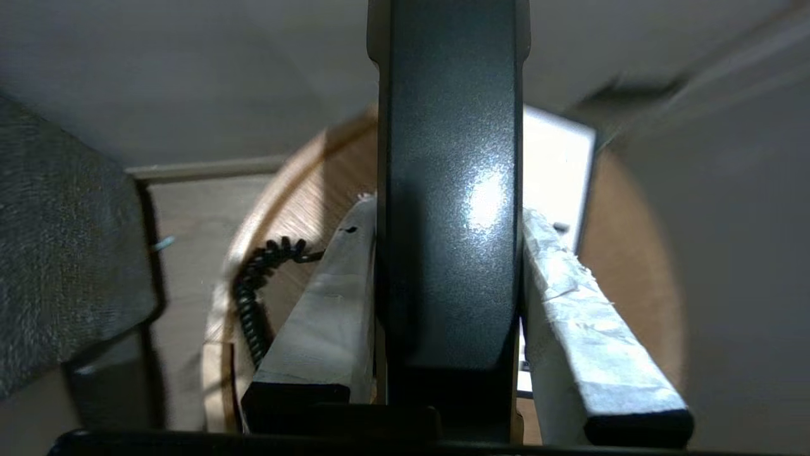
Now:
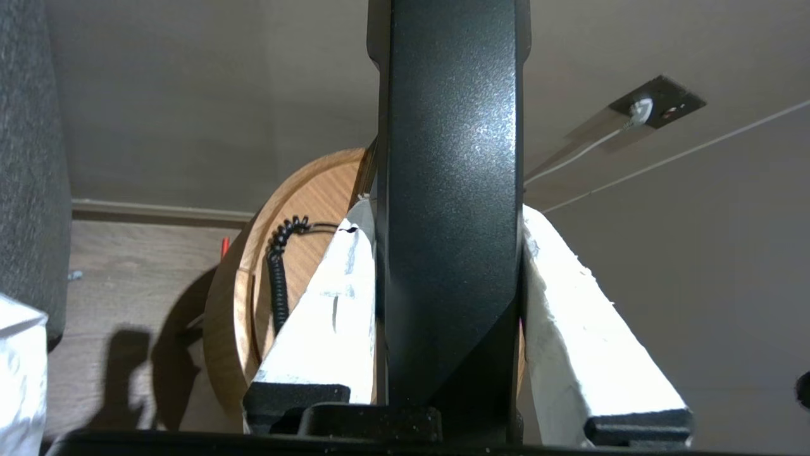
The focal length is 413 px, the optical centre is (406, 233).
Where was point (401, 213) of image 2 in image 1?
moved
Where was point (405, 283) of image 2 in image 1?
moved
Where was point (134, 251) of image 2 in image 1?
[215, 210]
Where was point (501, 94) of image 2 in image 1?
moved
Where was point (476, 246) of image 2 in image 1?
moved
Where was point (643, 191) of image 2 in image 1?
out of view
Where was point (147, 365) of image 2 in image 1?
hidden
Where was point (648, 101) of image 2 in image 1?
out of view
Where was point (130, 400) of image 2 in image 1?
hidden
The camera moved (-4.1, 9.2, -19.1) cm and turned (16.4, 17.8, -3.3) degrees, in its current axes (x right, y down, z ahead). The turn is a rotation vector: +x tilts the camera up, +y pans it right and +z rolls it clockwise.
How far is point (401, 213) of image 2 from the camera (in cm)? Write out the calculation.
Match in image 1: it moved, so can't triangulate
Depth ≈ 9.0 cm
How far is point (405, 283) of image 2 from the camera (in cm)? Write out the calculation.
Match in image 1: it moved, so can't triangulate
Depth ≈ 9.0 cm
